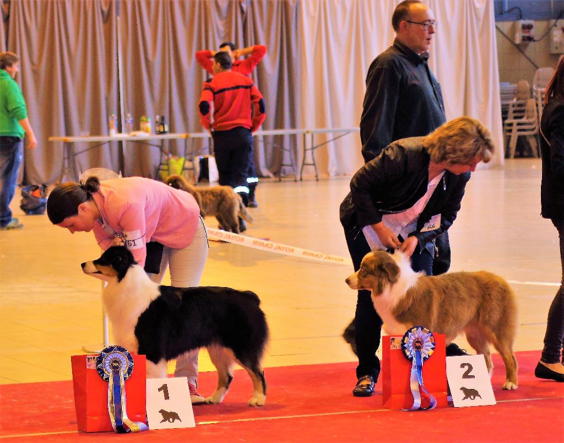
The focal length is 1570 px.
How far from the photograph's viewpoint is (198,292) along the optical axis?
21.8 feet

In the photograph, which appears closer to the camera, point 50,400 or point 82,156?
point 50,400

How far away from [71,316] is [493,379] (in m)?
3.81

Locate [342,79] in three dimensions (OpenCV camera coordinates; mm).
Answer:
(1198, -2792, 30877)

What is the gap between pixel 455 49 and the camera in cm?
3176

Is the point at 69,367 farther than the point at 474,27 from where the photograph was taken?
No

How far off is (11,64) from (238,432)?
478 inches

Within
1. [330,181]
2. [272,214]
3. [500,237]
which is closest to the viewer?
[500,237]

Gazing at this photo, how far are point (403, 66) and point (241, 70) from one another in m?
12.8

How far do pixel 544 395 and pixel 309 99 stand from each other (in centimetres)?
2419

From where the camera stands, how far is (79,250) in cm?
1541

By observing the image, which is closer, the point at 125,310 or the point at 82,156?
the point at 125,310

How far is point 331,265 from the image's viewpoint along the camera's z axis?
13630 millimetres

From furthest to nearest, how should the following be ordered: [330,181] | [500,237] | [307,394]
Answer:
1. [330,181]
2. [500,237]
3. [307,394]

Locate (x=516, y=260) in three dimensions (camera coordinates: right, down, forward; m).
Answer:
(1.99, 0.33, 13.34)

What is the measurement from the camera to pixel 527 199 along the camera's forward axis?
2133 cm

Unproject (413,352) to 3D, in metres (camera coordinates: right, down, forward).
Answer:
(0.54, 0.53, 6.40)

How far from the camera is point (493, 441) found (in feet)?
18.8

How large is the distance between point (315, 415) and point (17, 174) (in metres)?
11.8

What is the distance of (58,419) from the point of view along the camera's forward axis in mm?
6476

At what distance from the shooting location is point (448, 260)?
26.0 feet

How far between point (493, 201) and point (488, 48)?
36.6 feet

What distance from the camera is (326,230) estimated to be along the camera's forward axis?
56.6ft
